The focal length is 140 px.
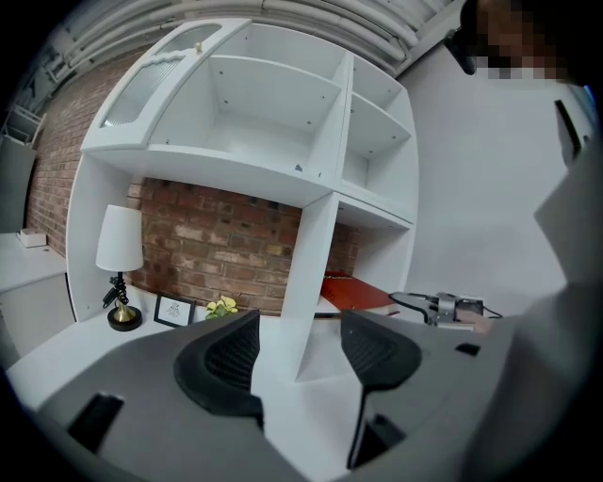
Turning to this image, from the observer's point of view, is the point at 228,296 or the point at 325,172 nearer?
the point at 325,172

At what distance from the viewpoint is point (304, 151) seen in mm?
503

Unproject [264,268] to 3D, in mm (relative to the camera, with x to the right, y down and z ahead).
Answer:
(-145, 112, 554)

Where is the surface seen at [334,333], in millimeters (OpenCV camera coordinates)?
(148, 413, 559)

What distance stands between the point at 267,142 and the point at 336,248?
52.4 centimetres

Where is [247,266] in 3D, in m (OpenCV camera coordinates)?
(-0.209, 0.103, 0.536)

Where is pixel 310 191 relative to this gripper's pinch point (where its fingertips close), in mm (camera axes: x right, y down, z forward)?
(15, -168, 210)

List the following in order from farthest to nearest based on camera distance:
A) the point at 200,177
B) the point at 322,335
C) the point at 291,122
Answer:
the point at 322,335, the point at 291,122, the point at 200,177

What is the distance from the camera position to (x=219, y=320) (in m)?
0.067

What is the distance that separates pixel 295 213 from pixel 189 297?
0.561 metres

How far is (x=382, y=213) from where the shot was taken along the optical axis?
1.055 ft

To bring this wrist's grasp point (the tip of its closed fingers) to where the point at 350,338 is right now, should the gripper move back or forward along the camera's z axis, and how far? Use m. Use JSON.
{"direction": "back", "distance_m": 0.031}

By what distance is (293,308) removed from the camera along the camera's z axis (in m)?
0.383

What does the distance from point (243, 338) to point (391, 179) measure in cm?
59.6

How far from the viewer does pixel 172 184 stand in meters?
0.435

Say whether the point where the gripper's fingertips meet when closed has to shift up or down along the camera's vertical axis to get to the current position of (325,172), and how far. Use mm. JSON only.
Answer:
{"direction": "up", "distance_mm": 210}

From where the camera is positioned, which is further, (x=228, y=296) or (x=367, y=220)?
(x=228, y=296)

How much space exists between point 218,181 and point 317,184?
10.99 inches

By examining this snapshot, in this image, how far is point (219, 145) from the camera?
420 mm

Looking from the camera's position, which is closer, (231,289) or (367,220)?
(367,220)

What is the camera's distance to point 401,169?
40.1 cm

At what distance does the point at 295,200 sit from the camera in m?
0.414

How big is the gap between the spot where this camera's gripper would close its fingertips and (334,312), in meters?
0.224

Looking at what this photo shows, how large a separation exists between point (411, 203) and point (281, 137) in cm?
51.2

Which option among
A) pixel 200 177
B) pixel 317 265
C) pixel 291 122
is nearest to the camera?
pixel 317 265

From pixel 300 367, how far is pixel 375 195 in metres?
0.526

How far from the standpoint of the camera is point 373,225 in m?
0.444
